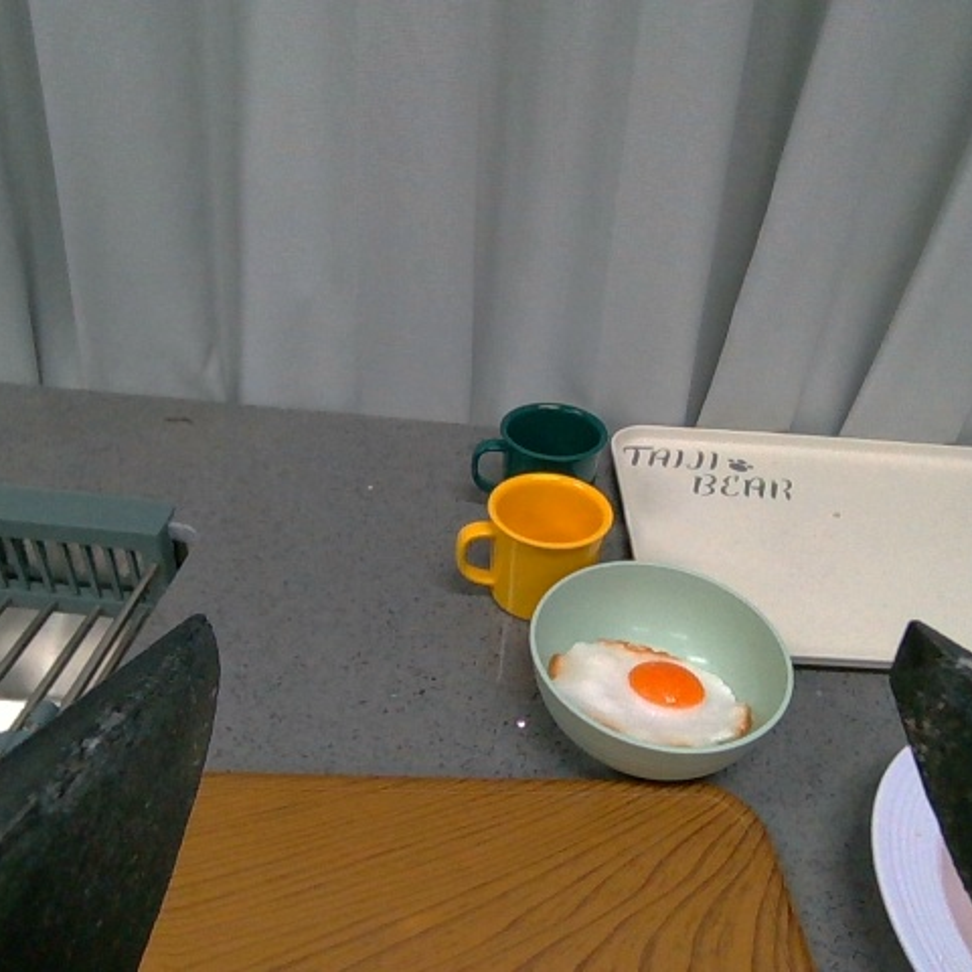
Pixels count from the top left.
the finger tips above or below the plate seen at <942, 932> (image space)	Above.
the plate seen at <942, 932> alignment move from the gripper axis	18.0 centimetres right; 24.9 centimetres down.
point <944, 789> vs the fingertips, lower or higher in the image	Lower.
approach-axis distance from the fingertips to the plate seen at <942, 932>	11.4 centimetres.
